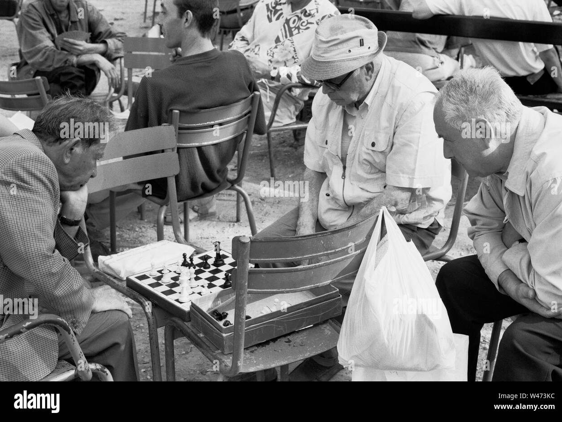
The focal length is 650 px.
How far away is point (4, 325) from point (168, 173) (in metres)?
1.26

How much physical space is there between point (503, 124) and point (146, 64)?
344cm

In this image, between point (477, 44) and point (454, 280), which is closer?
point (454, 280)

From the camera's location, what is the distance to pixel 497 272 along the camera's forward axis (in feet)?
8.11

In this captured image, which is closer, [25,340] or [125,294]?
[25,340]

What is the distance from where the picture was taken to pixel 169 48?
4.02m

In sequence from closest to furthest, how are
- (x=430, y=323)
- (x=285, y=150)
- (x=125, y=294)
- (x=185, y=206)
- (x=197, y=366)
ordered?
(x=430, y=323) → (x=125, y=294) → (x=197, y=366) → (x=185, y=206) → (x=285, y=150)

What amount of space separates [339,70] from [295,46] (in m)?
2.62

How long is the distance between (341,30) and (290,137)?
3418 millimetres

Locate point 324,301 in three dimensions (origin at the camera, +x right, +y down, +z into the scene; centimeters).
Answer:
(16, 34, 242)

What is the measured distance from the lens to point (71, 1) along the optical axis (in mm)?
5505

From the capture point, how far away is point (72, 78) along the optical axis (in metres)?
5.49

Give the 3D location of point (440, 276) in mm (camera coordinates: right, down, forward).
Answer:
(677, 277, 2750)

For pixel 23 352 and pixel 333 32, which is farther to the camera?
pixel 333 32

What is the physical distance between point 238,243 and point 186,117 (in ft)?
5.08

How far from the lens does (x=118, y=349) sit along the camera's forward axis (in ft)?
7.86

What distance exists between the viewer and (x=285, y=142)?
20.0 ft

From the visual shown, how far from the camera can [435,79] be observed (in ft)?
15.6

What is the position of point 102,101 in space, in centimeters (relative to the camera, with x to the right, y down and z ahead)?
(-149, -91, 545)

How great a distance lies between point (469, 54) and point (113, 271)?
161 inches

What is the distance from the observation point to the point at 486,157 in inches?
90.1

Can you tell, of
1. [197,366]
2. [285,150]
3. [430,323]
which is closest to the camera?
[430,323]

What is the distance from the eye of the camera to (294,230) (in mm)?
3236
